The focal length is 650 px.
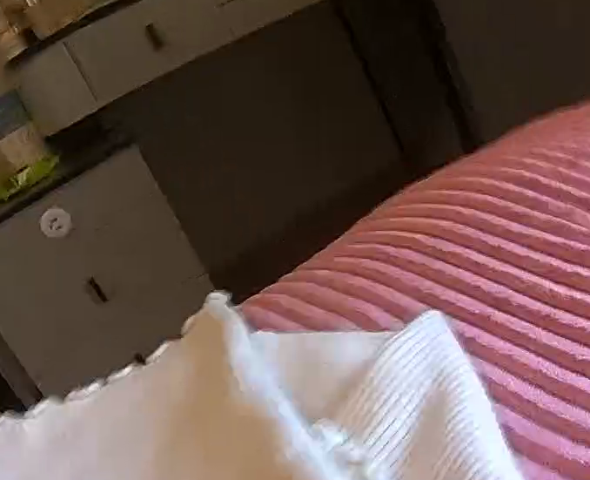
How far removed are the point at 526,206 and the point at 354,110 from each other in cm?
149.6

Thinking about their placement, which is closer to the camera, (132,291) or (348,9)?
(132,291)

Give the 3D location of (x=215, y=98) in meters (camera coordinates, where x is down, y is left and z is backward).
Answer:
(-0.360, 0.190, -1.605)

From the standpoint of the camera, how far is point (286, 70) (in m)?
1.664

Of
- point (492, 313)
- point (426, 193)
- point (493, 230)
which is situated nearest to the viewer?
point (492, 313)

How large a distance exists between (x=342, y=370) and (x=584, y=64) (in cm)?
106.7

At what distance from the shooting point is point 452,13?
52.63 inches

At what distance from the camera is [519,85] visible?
4.207ft

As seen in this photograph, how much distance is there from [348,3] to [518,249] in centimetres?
149.7

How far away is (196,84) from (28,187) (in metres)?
0.556

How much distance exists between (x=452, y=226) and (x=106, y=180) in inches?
36.82

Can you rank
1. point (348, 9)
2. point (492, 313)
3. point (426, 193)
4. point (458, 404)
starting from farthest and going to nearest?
point (348, 9)
point (426, 193)
point (492, 313)
point (458, 404)

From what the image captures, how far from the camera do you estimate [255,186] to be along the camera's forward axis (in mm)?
1699

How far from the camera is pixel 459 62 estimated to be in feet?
4.644

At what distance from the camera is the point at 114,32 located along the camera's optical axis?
112.1 cm

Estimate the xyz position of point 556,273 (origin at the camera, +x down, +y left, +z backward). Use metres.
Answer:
(0.010, -0.108, -0.253)

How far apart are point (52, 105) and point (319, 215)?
0.837m

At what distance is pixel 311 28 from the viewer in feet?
5.480

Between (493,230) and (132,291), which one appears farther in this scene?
(132,291)

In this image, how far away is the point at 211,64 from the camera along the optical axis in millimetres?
1583

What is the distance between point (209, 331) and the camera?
28.4cm

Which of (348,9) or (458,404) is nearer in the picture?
(458,404)

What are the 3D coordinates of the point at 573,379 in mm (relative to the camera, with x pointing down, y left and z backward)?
(42, -95, -200)
